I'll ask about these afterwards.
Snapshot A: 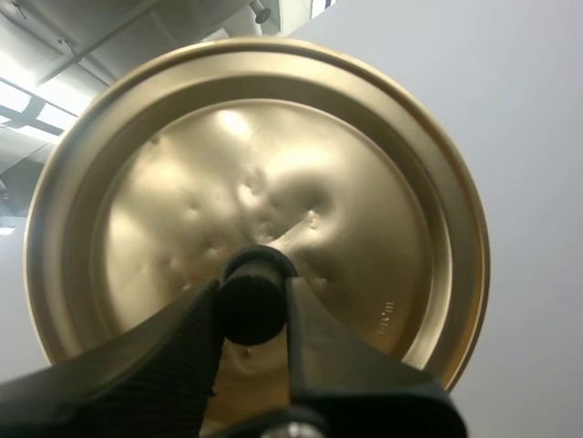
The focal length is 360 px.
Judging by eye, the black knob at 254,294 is 11.5 cm from the camera.
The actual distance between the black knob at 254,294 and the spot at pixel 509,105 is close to 37.4 cm.
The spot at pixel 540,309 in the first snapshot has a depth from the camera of 36.2 cm.
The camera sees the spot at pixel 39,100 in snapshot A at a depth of 202.1 cm.
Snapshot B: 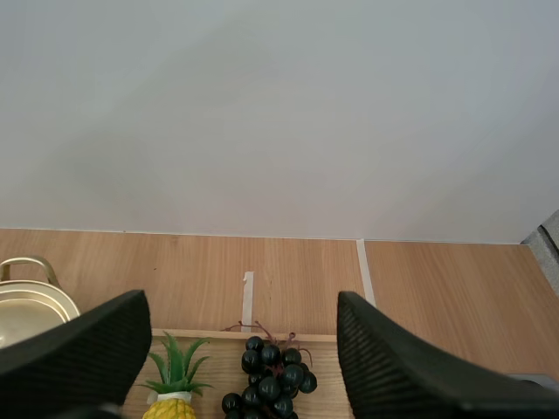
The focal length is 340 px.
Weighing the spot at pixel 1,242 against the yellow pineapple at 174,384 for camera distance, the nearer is the yellow pineapple at 174,384.
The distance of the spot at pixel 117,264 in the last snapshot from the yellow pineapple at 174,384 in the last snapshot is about 21.1 cm.
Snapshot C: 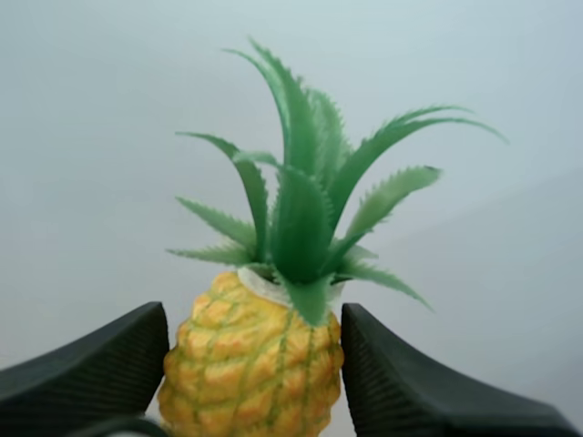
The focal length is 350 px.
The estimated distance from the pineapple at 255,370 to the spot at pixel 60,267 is 32.0 cm.
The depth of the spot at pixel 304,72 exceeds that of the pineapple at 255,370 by 13.3 cm.
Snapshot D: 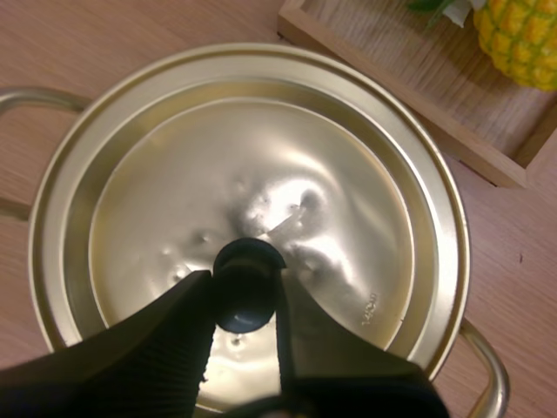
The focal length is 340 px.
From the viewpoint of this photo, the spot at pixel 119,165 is 13.5 cm away.
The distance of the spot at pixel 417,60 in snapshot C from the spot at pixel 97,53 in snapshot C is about 20.8 cm.
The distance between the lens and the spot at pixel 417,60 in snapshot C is 21.5 cm.
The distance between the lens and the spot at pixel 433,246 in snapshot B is 51.6 cm.
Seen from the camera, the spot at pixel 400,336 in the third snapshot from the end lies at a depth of 8.0 cm.
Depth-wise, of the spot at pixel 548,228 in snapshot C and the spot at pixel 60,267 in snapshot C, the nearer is the spot at pixel 548,228 in snapshot C.
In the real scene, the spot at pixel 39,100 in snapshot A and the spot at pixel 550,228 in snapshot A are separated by 250.7 cm, point to point.
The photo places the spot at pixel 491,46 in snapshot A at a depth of 37.1 cm.
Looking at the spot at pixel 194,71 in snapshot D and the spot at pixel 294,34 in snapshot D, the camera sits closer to the spot at pixel 194,71 in snapshot D.
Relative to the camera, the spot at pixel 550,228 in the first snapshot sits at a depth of 36.3 cm.
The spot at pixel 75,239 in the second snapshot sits 49.0 cm from the camera.
